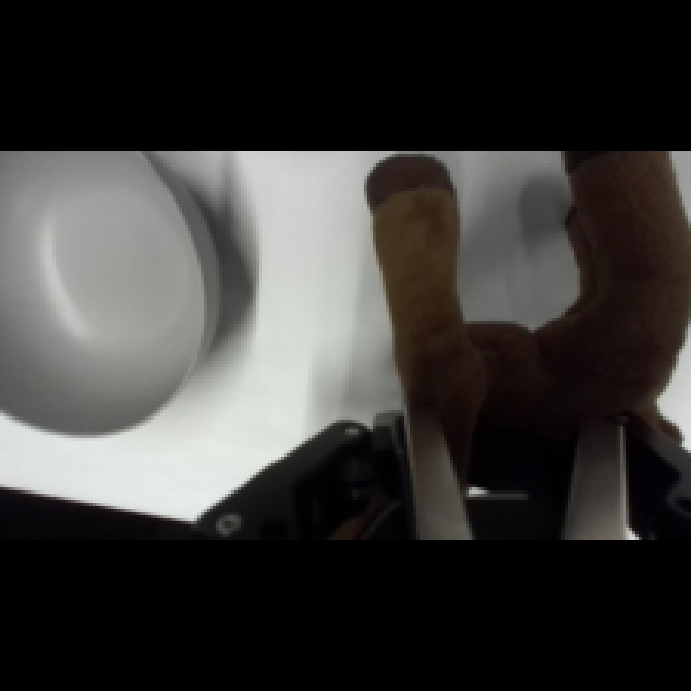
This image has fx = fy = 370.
Find the depth of the deer near (510, 356).
[A] 1.7 cm [B] 11.7 cm [C] 3.3 cm [D] 6.2 cm
B
What's the distance to the grey bowl near (94, 294) from the camera position?
[A] 12.3 cm [B] 91.5 cm [C] 23.9 cm [D] 46.8 cm
C
depth from camera for the point at (276, 211)
[A] 21.1 cm [B] 14.9 cm
A
Give the depth of the point at (482, 198) relative to the camera.
[A] 34.7 cm [B] 19.9 cm
B
Verify: the point at (331, 186) has smaller depth from the camera than the point at (658, 350).
[A] No [B] Yes
A
What's the distance from my viewpoint to the point at (7, 322)?
[A] 13.7 cm [B] 59.8 cm [C] 22.4 cm [D] 36.6 cm
C
